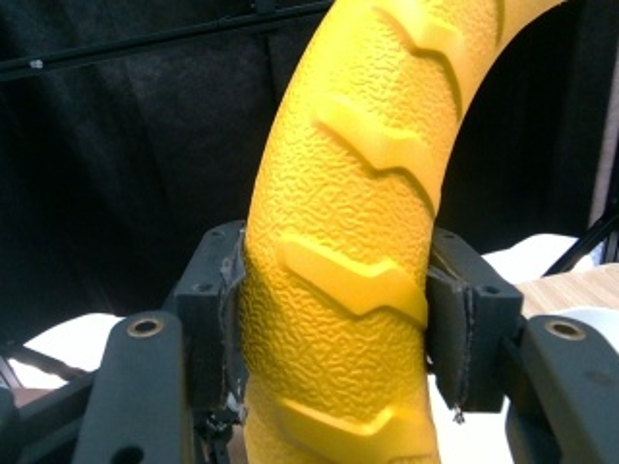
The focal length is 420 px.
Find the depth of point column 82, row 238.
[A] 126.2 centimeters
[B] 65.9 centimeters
[A]
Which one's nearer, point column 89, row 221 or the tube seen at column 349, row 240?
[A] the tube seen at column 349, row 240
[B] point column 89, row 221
[A]
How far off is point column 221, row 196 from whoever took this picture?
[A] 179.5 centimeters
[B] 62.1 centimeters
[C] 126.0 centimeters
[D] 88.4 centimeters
[C]
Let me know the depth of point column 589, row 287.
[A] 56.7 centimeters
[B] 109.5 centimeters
[A]
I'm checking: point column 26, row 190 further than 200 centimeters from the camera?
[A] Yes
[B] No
[B]
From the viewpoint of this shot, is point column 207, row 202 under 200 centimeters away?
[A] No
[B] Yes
[B]
